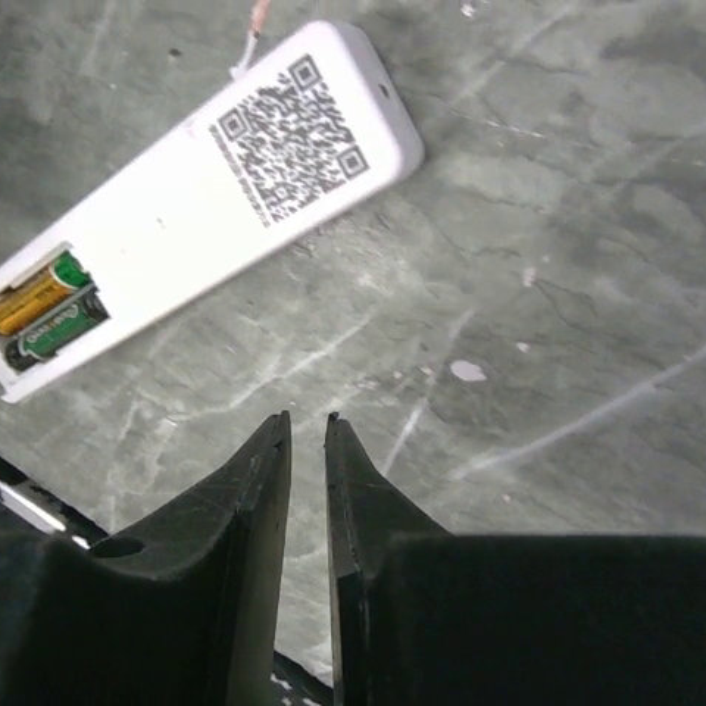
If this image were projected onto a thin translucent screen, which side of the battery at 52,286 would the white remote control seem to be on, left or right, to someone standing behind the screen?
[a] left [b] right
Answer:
[a] left
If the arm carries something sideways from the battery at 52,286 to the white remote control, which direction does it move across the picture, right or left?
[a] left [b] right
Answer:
[b] right
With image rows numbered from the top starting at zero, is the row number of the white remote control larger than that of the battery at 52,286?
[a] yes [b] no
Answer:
[b] no
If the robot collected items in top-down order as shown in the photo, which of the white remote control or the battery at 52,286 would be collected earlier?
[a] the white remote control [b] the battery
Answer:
[a] the white remote control
